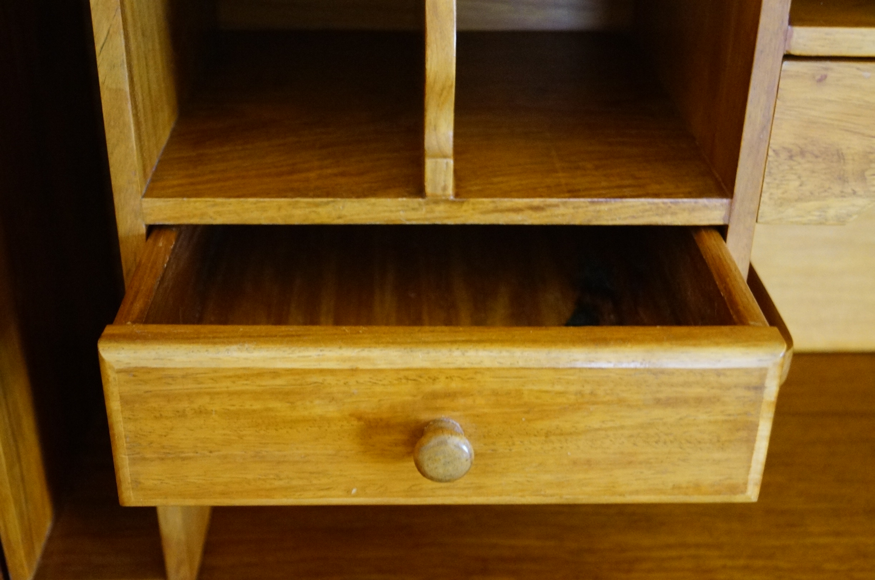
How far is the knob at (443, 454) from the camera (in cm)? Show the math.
Opposite edges: (443, 417), (443, 482)
True span ≈ 3.2 cm
Span in pixels = 482 − 417 = 65 px
Focal length ≈ 1090 px
Depth = focal length × true span / span in pixels = 1090 × 3.2 / 65 = 53.7 cm
